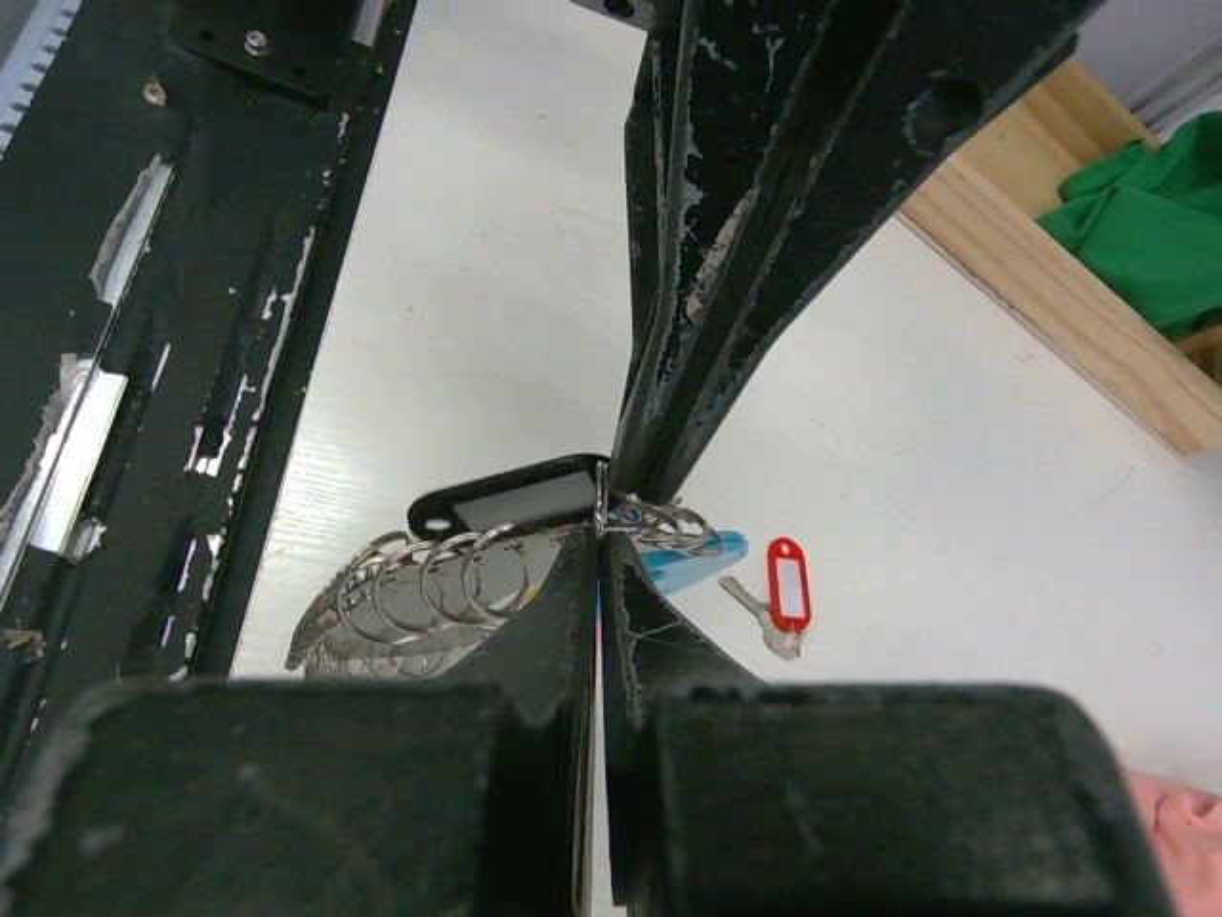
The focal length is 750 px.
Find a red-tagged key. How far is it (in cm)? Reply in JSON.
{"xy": [791, 610], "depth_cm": 36.9}
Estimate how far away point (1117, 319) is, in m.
0.50
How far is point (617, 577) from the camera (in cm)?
11.6
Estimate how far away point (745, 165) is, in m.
0.10
